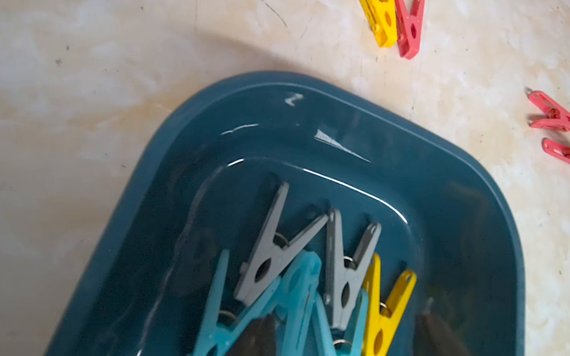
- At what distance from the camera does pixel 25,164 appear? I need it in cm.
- 15.5 centimeters.
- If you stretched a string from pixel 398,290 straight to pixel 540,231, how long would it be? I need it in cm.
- Somewhere around 14.7 centimeters.
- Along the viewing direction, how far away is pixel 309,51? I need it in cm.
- 19.8 centimeters from the camera.
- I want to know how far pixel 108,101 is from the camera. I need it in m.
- Roughly 0.166 meters from the viewpoint.
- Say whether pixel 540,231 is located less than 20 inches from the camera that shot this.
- yes
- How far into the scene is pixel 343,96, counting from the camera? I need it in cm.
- Looks like 12.3 centimeters.
